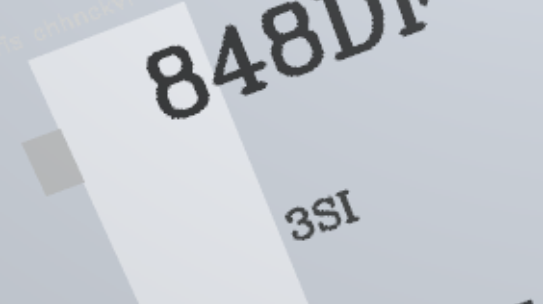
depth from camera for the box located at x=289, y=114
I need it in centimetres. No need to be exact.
Looks like 17 centimetres.
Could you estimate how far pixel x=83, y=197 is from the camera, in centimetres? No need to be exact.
It's 18 centimetres away.
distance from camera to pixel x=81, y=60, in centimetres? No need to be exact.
The camera is 17 centimetres from pixel x=81, y=60.
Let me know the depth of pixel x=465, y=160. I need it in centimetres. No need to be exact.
Pixel x=465, y=160 sits about 17 centimetres away.
